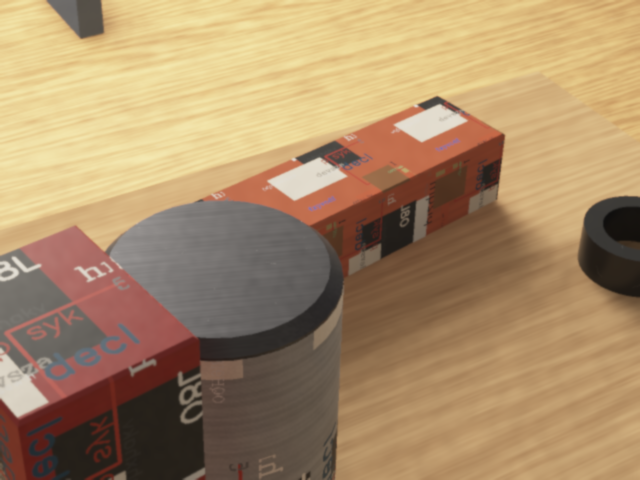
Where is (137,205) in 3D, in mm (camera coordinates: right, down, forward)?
(-84, -16, 597)

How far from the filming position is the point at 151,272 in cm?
38.1

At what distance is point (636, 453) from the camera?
0.48 meters

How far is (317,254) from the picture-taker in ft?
1.28

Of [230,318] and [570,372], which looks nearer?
[230,318]

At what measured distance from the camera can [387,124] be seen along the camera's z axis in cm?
58.8

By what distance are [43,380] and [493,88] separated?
0.49m

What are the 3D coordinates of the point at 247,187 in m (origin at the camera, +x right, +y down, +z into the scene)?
(-0.030, -0.022, 0.546)

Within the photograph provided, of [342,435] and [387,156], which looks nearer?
[342,435]

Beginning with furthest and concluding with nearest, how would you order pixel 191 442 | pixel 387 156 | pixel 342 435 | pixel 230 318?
pixel 387 156, pixel 342 435, pixel 230 318, pixel 191 442

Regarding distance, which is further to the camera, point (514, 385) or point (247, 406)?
point (514, 385)

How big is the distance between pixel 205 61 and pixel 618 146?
1.75 m

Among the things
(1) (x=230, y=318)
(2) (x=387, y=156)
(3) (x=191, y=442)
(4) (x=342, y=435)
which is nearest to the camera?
(3) (x=191, y=442)

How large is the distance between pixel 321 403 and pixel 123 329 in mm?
156

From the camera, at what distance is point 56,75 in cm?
228.6

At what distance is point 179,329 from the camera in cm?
24.4

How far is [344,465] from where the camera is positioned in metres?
0.47

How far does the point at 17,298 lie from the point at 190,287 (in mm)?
127

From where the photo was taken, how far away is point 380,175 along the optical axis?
55.5 centimetres

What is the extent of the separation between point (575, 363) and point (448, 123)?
0.434 ft

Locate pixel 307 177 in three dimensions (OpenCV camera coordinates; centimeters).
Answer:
(-0.5, -2.7, 55.3)

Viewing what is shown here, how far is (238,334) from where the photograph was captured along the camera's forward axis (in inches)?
14.17
